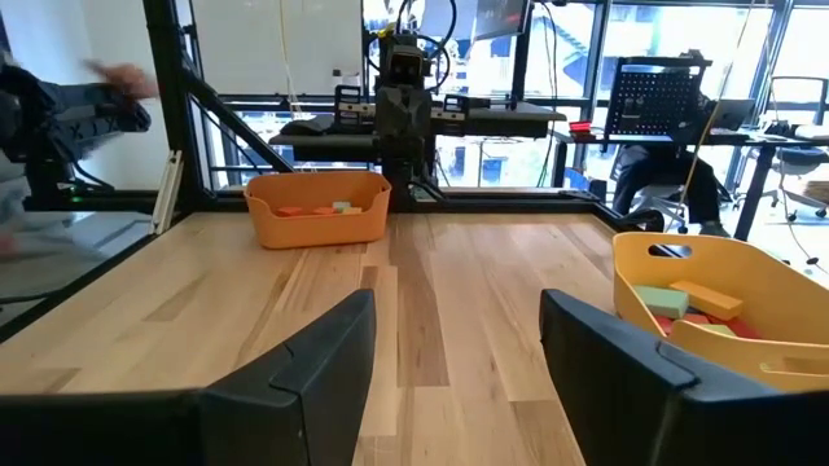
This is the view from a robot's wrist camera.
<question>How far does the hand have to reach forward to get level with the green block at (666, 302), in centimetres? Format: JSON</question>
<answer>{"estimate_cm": 27.3}</answer>
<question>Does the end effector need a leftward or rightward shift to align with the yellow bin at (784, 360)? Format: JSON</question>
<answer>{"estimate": "right"}</answer>
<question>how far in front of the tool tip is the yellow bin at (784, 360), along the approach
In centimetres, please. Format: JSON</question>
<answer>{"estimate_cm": 13.5}</answer>
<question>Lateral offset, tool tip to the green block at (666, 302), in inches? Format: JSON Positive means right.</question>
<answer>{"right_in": 9.1}</answer>
